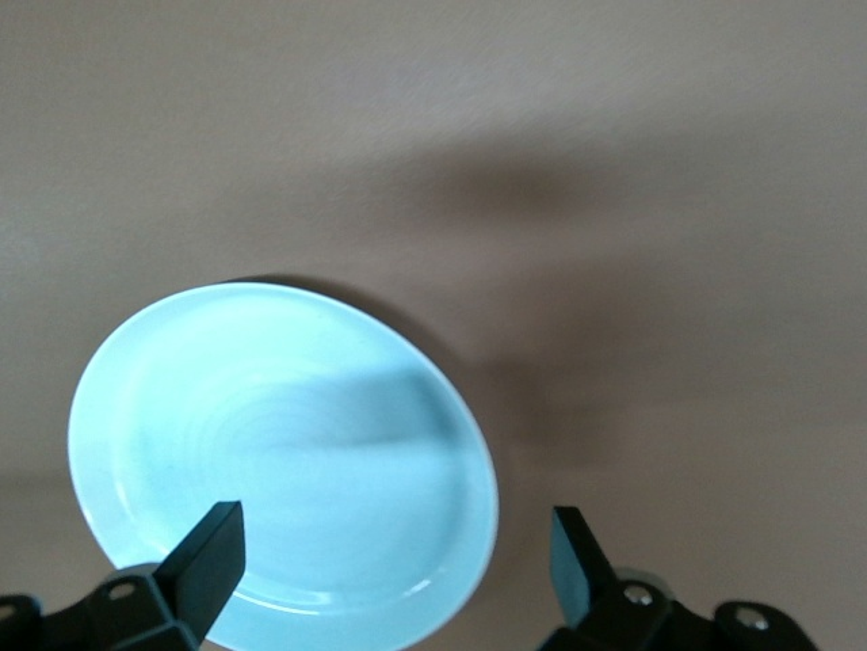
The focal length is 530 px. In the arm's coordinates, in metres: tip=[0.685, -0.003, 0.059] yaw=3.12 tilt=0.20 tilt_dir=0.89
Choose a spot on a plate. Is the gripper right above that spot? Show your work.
Plate: pixel (260, 393)
Going straight down, the gripper lands at: (426, 436)
Gap right in the image ~ -0.071 m
Gap up in the image ~ 0.015 m
Image right, in the arm's axes = (cos(yaw), sin(yaw)) = (cos(3.12), sin(3.12)) = (-1.000, 0.022)
Image up, in the arm's axes = (-sin(yaw), cos(yaw)) = (-0.022, -1.000)
Move = gap right * image right + gap up * image up = -0.071 * (-1.000, 0.022) + 0.015 * (-0.022, -1.000) = (0.071, -0.017) m
Goal = tip + move = (0.685, -0.003) + (0.071, -0.017) = (0.756, -0.020) m
Distance to move = sqrt(0.071**2 + (-0.017)**2) = 0.073 m
Lined up (within 0.02 m)? 0.073 >= 0.02, so no
